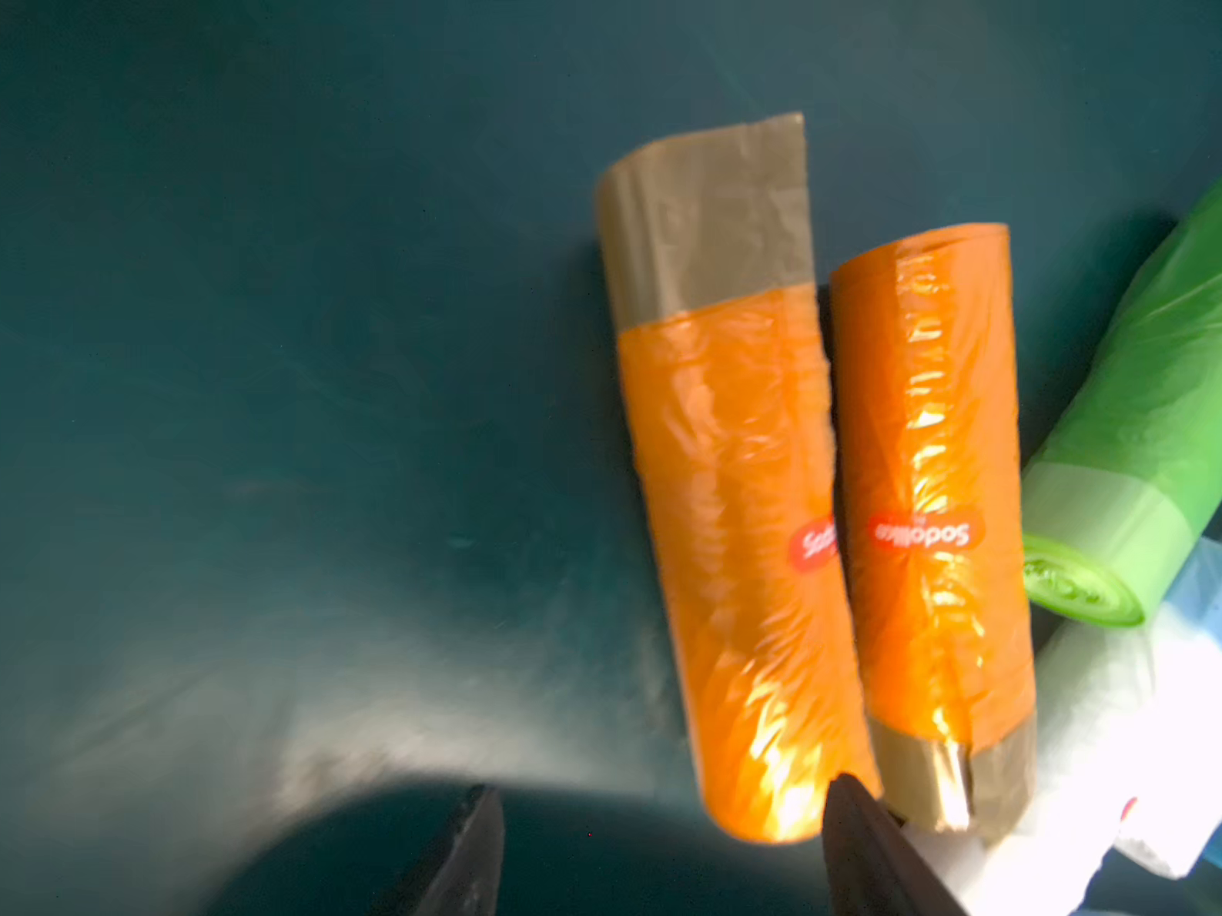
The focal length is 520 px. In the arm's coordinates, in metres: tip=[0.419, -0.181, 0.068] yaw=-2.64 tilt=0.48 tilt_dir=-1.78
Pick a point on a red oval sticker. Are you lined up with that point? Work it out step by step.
Red oval sticker: at (925, 533)
Where the gripper would land: (596, 666)
Error right in the image ≈ 0.070 m
Error up in the image ≈ 0.038 m
Image right, in the arm's axes = (cos(yaw), sin(yaw)) = (cos(-2.64), sin(-2.64)) = (-0.877, -0.481)
Image up, in the arm's axes = (-sin(yaw), cos(yaw)) = (0.481, -0.877)
Move = error right * image right + error up * image up = 0.070 * (-0.877, -0.481) + 0.038 * (0.481, -0.877) = (-0.043, -0.067) m
Goal = tip + move = (0.419, -0.181) + (-0.043, -0.067) = (0.376, -0.248) m
Length of the move = sqrt((-0.043)^2 + (-0.067)^2) = 0.080 m
Lined up (within 0.02 m)? 0.080 >= 0.02, so no
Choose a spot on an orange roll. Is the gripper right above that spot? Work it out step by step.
Orange roll: at (929, 400)
Where the gripper would land: (596, 666)
Error right in the image ≈ 0.067 m
Error up in the image ≈ 0.067 m
Image right, in the arm's axes = (cos(yaw), sin(yaw)) = (cos(-2.64), sin(-2.64)) = (-0.877, -0.481)
Image up, in the arm's axes = (-sin(yaw), cos(yaw)) = (0.481, -0.877)
Move = error right * image right + error up * image up = 0.067 * (-0.877, -0.481) + 0.067 * (0.481, -0.877) = (-0.027, -0.091) m
Goal = tip + move = (0.419, -0.181) + (-0.027, -0.091) = (0.392, -0.272) m
Length of the move = sqrt((-0.027)^2 + (-0.091)^2) = 0.095 m
Lined up (within 0.02 m)? 0.095 >= 0.02, so no
